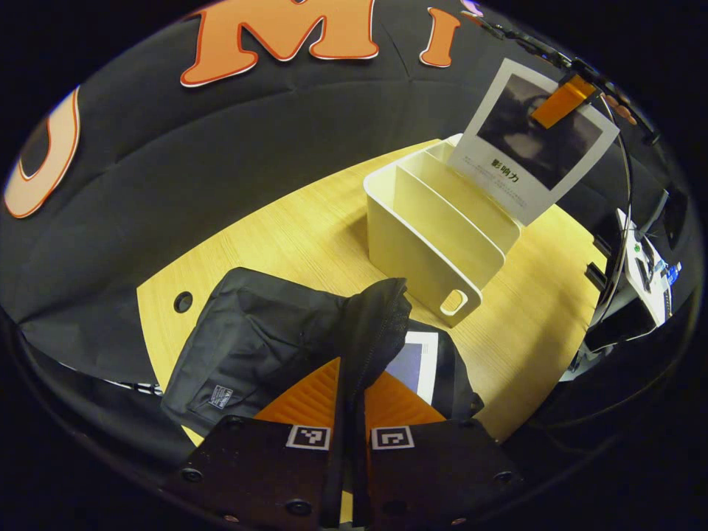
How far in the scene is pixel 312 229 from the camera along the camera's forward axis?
538mm

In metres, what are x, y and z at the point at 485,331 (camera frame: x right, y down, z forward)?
(0.253, 0.141, 0.384)

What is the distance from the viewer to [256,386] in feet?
0.850

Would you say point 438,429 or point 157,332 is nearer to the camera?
point 438,429

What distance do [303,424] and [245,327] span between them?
0.932ft

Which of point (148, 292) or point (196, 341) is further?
point (148, 292)

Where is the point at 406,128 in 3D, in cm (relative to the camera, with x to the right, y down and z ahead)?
(17.1, -49.2, 61.7)

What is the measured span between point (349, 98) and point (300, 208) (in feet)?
1.127

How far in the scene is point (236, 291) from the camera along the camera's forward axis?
1.123 feet

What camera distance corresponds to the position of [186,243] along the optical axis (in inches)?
19.07

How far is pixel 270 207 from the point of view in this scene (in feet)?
1.916

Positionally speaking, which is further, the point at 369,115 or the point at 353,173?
the point at 353,173

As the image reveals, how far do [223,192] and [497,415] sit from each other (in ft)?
2.502

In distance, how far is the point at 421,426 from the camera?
64 millimetres

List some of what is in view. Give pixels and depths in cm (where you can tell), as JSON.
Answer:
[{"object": "round wooden table", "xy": [287, 236], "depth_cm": 53.1}, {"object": "white bookshelf", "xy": [434, 236], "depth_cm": 41.5}, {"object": "black schoolbag", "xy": [257, 346], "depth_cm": 30.0}, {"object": "blue cover", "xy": [418, 363]}]

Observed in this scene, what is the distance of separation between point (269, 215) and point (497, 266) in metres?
0.530

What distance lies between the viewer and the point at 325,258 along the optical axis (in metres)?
0.492

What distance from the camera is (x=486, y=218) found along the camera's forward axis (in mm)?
386
